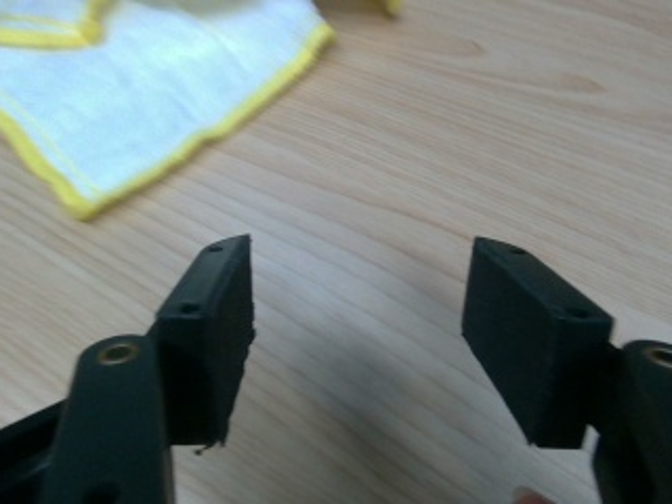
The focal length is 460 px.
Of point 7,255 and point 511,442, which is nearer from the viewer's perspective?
point 511,442

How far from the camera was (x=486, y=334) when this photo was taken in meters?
0.093

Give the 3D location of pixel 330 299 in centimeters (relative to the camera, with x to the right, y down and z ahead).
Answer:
(-0.2, 1.4, 13.9)

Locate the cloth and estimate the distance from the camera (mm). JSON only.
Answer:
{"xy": [131, 95], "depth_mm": 176}

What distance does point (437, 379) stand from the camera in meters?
0.127

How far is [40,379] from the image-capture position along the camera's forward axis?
12.4cm

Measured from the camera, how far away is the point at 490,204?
15.8 centimetres

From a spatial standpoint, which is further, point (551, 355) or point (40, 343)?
point (40, 343)

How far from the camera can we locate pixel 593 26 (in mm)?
211

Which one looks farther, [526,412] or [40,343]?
[40,343]

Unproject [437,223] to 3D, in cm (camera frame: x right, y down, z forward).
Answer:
(3.4, -0.9, 15.4)

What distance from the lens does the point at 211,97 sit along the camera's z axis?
6.97 inches

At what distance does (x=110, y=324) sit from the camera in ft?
0.436

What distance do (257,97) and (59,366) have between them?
0.386 feet

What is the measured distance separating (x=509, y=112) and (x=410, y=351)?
10.8 centimetres

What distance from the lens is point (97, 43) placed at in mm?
187

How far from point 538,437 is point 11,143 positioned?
19.8 cm

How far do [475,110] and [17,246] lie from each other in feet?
0.568
